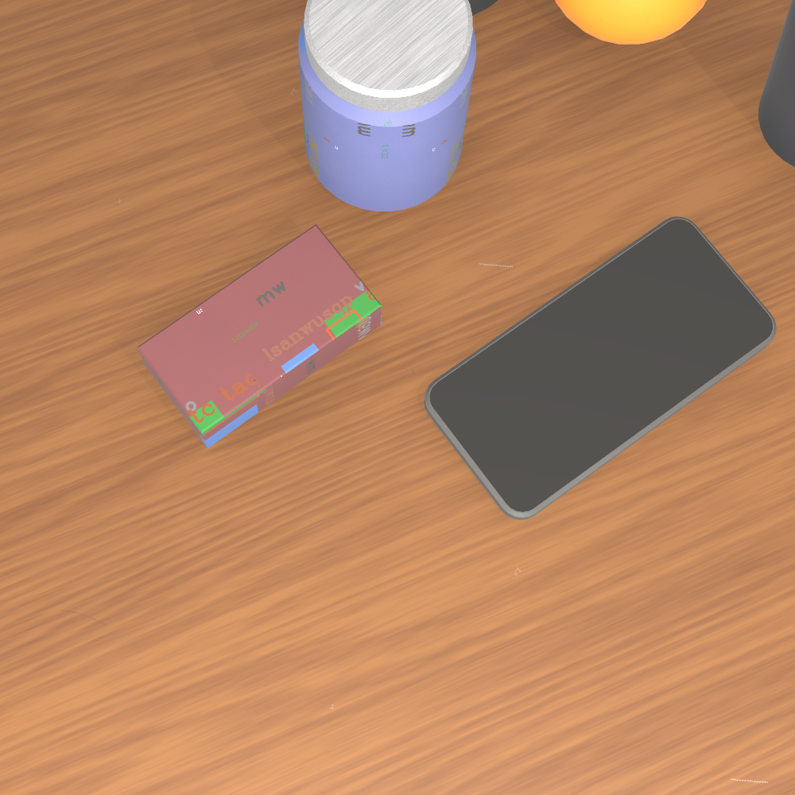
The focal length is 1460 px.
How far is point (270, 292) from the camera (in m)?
0.610
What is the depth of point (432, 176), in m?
0.626
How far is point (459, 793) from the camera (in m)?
0.578
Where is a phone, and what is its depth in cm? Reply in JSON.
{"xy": [599, 366], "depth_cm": 62.3}
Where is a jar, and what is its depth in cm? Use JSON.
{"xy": [385, 96], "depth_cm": 55.1}
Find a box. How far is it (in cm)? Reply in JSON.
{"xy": [261, 335], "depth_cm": 60.4}
